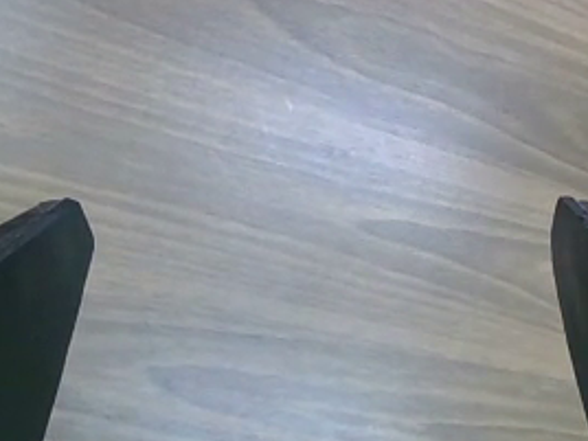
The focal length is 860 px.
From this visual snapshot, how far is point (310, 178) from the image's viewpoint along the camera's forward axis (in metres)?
0.32

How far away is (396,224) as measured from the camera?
33.2 centimetres

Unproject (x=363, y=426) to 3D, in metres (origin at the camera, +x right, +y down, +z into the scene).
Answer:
(0.027, 0.078, 0.335)

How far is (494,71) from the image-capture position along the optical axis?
1.124 feet

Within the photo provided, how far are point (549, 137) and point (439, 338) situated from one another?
0.10m

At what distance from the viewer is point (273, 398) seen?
319 millimetres

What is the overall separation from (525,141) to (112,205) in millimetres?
170

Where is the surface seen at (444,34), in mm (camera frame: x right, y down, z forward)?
(60, -74, 332)

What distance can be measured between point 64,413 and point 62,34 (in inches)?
4.84

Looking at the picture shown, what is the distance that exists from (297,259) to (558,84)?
0.14 meters

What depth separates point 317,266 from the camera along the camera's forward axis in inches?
12.64

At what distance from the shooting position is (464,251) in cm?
34.5

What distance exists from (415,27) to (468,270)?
3.94 inches

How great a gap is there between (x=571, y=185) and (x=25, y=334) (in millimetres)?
284

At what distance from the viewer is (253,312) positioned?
313 millimetres

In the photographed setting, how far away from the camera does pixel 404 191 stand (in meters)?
0.33

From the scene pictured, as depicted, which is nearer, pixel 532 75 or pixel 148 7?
pixel 148 7

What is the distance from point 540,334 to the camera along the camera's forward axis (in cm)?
36.4

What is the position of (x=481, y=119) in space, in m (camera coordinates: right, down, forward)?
(0.076, -0.041, 0.342)

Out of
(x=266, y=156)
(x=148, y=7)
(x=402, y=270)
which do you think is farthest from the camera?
(x=402, y=270)

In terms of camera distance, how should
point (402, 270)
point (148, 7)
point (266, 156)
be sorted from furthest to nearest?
point (402, 270) > point (266, 156) > point (148, 7)

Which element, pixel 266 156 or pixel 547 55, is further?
pixel 547 55

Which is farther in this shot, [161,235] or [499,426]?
[499,426]
